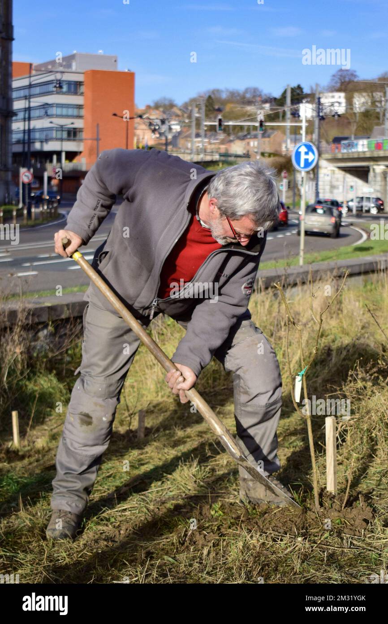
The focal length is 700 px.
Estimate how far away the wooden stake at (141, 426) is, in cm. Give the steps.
Endpoints: (142, 409), (140, 439)
Physical size ≈ 19.8 cm
Size in the image = sqrt((142 - 140)^2 + (439 - 409)^2) = 30 px
Depth = focal length * physical size / size in the image = 700 * 19.8 / 30 = 462.0 cm
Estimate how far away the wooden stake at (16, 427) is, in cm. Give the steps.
Endpoints: (14, 410), (16, 448)
Physical size ≈ 24.6 cm
Size in the image = sqrt((16 - 14)^2 + (448 - 410)^2) = 38 px
Depth = focal length * physical size / size in the image = 700 * 24.6 / 38 = 453.2 cm
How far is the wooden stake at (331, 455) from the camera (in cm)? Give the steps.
Endpoints: (330, 416), (331, 494)
Physical size ≈ 36.0 cm
Size in the image = sqrt((331 - 330)^2 + (494 - 416)^2) = 78 px
Depth = focal length * physical size / size in the image = 700 * 36.0 / 78 = 323.1 cm
